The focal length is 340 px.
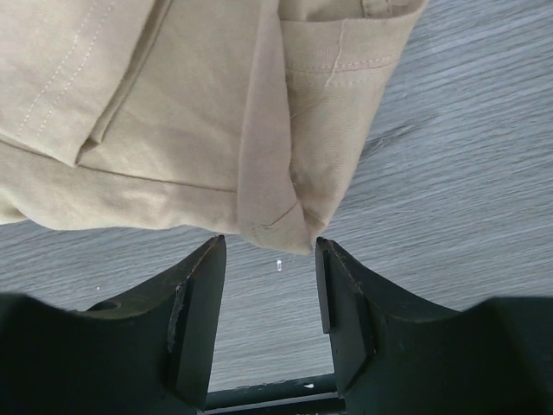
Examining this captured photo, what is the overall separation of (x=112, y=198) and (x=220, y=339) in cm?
11.4

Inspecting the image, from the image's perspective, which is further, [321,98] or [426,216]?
[426,216]

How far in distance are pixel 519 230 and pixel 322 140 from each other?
0.378ft

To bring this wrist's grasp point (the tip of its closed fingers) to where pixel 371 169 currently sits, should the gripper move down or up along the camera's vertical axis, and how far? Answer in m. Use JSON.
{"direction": "up", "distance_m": 0.036}

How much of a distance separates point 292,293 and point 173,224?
0.079 m

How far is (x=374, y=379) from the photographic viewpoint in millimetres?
69

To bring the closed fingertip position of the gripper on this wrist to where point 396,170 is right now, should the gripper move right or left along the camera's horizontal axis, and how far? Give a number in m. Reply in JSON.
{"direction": "right", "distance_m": 0.058}

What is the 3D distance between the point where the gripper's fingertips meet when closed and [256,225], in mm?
12

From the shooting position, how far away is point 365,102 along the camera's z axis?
12.8cm

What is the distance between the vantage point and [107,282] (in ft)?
0.651

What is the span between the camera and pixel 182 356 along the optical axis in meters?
0.083

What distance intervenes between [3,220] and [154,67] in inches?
4.36

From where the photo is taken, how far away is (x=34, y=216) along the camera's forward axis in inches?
6.15

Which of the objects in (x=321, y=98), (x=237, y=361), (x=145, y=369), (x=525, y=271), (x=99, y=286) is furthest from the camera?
(x=237, y=361)

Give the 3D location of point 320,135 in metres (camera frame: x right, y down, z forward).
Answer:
(0.017, -0.029, 0.137)

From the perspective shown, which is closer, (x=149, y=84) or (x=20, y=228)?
(x=149, y=84)

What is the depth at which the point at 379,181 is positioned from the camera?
16.1 cm

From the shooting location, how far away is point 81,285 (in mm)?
201

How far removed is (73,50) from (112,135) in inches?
1.37

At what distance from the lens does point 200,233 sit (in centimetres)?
17.9

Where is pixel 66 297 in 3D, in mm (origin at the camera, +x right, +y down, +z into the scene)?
(-130, 56, 206)

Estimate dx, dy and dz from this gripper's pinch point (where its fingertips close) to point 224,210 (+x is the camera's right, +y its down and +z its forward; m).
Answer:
(-0.023, -0.016, 0.012)

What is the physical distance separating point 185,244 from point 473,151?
0.149 meters

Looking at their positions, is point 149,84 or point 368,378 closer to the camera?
point 368,378

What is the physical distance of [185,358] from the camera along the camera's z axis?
0.085 metres

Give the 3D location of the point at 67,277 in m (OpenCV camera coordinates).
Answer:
(-0.124, 0.041, 0.199)

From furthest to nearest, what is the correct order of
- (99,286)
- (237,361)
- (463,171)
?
(237,361)
(99,286)
(463,171)
